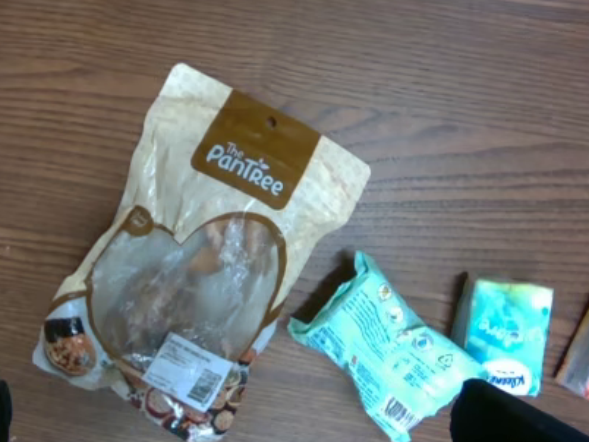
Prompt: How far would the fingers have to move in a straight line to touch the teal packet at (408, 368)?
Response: 253 mm

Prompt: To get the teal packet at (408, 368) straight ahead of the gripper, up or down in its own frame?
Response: down

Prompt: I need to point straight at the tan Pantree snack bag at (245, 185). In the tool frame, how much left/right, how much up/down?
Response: right by 13 mm, down by 36 mm

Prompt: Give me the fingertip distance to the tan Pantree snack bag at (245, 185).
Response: 220 mm

